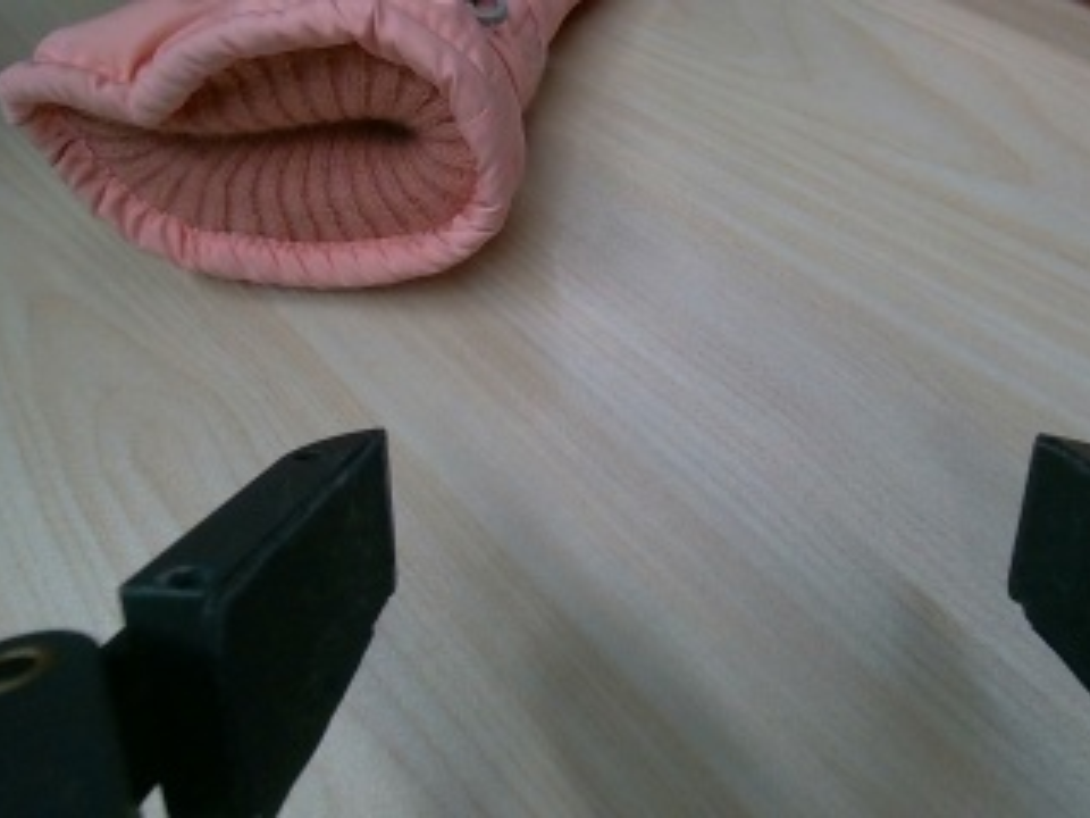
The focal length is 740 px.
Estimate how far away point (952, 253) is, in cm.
15.0
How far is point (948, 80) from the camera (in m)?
0.17
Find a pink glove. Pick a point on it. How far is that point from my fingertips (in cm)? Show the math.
Where the fingertips would meet: at (687, 451), depth ≈ 11.2 cm
Pink glove: at (287, 134), depth ≈ 16.0 cm
Forward = object depth - fingertip depth = 16.0 - 11.2 = 4.8 cm
Right of the fingertips ≈ -8.3 cm
Down from the fingertips ≈ -6.6 cm
Straight-line distance = sqrt(forward^2 + right^2 + down^2) = sqrt(4.8^2 + (-8.3)^2 + (-6.6)^2) = 11.6 cm
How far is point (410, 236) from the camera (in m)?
0.15
